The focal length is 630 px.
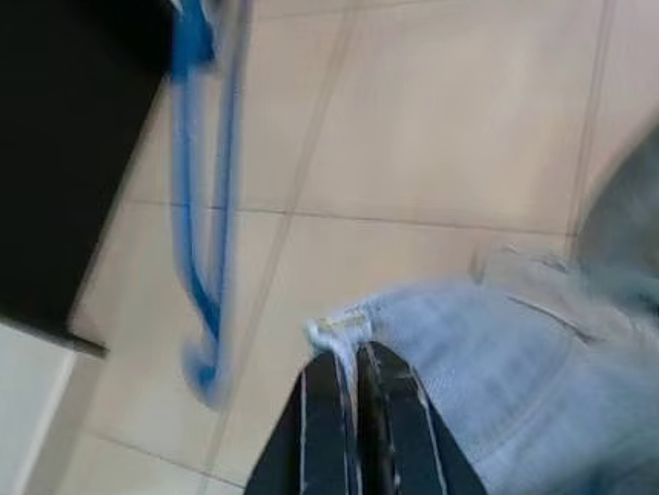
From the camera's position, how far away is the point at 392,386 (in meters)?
0.093

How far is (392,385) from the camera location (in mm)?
93

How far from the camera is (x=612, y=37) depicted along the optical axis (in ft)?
3.354

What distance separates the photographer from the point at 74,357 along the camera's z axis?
3.489 feet

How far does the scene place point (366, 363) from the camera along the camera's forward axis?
3.96 inches

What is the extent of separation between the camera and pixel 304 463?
0.252ft

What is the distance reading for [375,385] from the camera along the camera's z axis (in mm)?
94
